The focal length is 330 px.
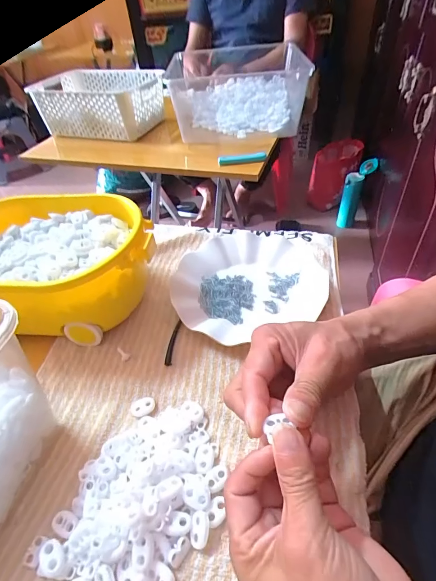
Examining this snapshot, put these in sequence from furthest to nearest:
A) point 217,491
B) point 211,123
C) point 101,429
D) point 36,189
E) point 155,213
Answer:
point 36,189
point 155,213
point 211,123
point 101,429
point 217,491

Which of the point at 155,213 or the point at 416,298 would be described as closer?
the point at 416,298

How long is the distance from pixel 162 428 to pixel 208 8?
139.9cm

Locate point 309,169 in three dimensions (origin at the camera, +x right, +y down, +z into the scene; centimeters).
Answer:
(41.0, -54.3, 149.4)

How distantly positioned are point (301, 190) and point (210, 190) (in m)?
0.554

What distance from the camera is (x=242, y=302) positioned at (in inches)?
15.55

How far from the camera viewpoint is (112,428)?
307 millimetres

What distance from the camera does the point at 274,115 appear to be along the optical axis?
83.2 cm

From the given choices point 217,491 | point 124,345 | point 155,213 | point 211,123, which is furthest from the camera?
point 155,213

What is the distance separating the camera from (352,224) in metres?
1.395

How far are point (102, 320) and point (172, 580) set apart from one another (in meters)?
0.231

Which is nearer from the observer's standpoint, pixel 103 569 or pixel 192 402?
pixel 103 569

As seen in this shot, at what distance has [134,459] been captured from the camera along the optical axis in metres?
0.272

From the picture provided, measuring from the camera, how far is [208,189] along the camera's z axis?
4.058 ft

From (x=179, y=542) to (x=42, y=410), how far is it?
0.482ft

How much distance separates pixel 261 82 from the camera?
860 millimetres

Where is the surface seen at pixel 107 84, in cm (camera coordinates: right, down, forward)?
(-30.7, -57.2, 92.6)

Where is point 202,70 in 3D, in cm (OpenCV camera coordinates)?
(-4.8, -70.4, 106.6)

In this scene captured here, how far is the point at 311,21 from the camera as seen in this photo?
1.164m

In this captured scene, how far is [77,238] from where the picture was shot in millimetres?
377

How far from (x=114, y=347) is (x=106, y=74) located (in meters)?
0.852

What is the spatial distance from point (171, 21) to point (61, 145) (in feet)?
3.023

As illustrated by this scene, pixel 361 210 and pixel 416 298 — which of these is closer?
pixel 416 298
